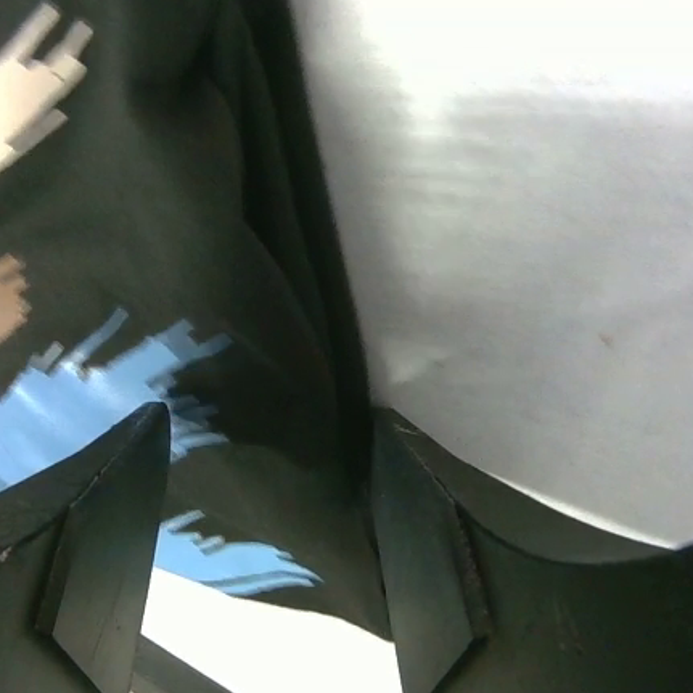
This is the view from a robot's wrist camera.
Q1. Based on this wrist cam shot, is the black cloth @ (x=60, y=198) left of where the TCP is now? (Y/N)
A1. Y.

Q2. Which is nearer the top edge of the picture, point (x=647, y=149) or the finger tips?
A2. Point (x=647, y=149).

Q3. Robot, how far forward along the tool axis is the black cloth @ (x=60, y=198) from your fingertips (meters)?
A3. Roughly 0.025 m.

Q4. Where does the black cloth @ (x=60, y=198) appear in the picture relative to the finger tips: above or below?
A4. Above.

